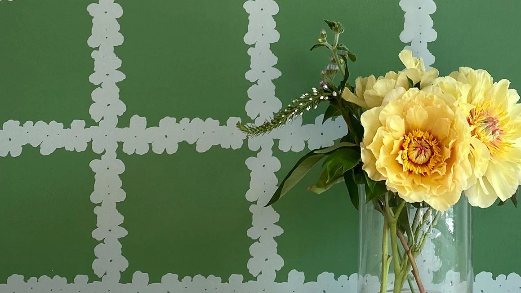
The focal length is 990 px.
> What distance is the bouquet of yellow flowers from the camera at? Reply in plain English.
82.8 cm, roughly.
